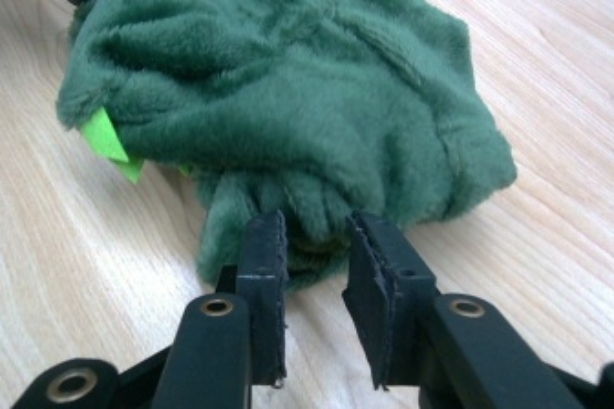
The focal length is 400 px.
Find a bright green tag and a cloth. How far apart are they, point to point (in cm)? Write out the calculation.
Bright green tag: pixel (99, 132), depth ≈ 11.8 cm
Cloth: pixel (306, 97), depth ≈ 11.4 cm
Difference across the image ≈ 6.2 cm
Depth difference = 11.8 − 11.4 = 0.4 cm
Total distance = √(difference across the image² + depth difference²) = √(6.2² + 0.4²) = 6.2 cm
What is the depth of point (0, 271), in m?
0.130
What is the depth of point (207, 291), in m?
0.134
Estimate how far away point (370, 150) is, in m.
0.116
